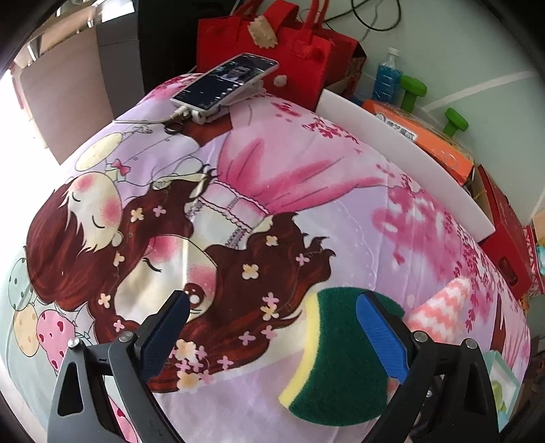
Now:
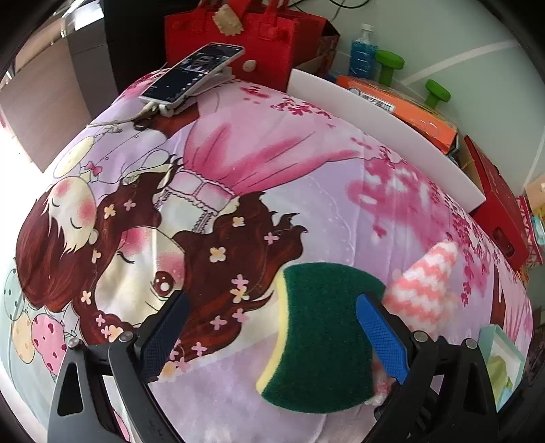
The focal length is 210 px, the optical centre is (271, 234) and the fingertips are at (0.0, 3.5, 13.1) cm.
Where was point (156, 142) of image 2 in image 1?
[188, 149]
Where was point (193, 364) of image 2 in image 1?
[217, 376]
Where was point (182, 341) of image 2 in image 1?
[208, 354]
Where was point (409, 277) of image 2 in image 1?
[433, 306]
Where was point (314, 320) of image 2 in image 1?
[342, 340]
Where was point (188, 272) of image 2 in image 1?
[219, 286]
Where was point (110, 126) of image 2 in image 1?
[139, 125]
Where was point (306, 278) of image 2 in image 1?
[338, 301]
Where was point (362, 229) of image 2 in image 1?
[384, 256]
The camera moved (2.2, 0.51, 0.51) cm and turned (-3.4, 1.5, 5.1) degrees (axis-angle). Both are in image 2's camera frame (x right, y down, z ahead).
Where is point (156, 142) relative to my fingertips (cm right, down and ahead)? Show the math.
Match in image 1: (188, 149)
Lens distortion: too large to triangulate
Depth by eye ≈ 18.3 cm
Right of the camera ≈ -12.3 cm
Down from the camera ≈ -9.8 cm
From the fingertips = (right, down, depth) − fingertips = (-12.3, -9.8, 18.3) − (0.0, 3.5, 13.1) = (-12.3, -13.3, 5.2) cm
Is that point where the fingertips would close? no
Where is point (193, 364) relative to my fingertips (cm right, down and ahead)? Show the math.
Match in image 1: (217, 376)
Lens distortion: too large to triangulate
Depth by eye ≈ 11.7 cm
Right of the camera ≈ -5.3 cm
Down from the camera ≈ 8.9 cm
From the fingertips = (right, down, depth) − fingertips = (-5.3, 8.9, 11.7) − (0.0, 3.5, 13.1) = (-5.3, 5.4, -1.4) cm
Is that point where the fingertips would close? no
